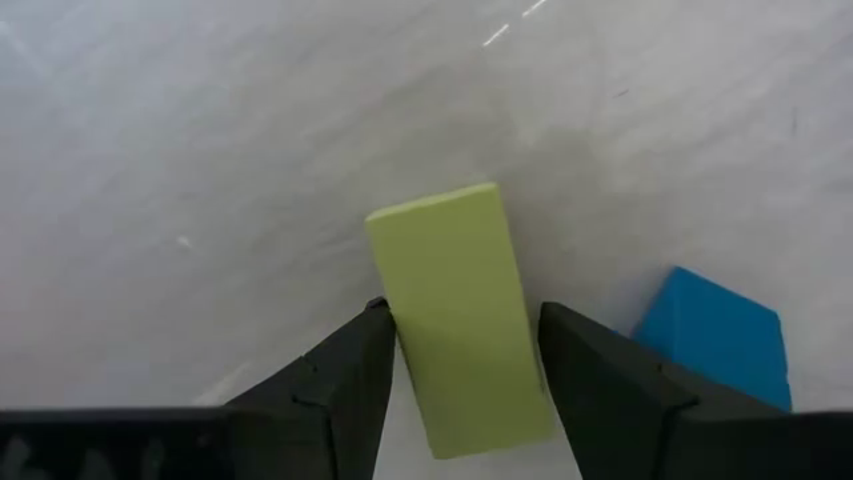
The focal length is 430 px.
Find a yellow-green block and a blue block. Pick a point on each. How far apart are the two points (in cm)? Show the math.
Yellow-green block: at (440, 235), depth ~ 9.3 cm
Blue block: at (707, 327), depth ~ 9.5 cm
Offset across the image ~ 6.3 cm
Depth offset = 9.5 - 9.3 = 0.2 cm
Distance = sqrt(offset across the image**2 + depth offset**2) = sqrt(6.3**2 + 0.2**2) = 6.3 cm
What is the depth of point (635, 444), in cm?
6.6
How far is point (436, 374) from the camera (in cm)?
9.8
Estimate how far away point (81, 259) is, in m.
0.110
